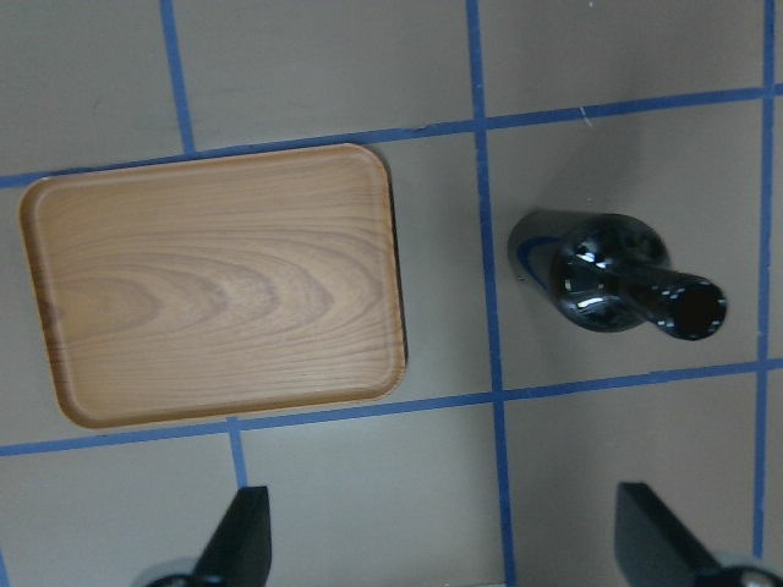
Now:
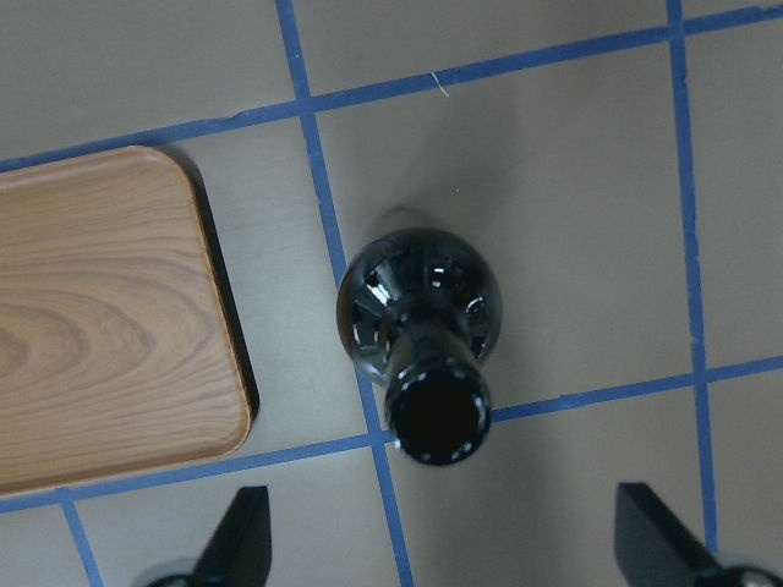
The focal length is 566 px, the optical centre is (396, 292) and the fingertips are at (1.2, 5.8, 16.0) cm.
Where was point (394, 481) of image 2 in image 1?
[507, 435]
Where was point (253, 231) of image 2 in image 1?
[424, 219]
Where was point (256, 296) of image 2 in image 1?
[417, 271]
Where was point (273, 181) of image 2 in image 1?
[446, 180]
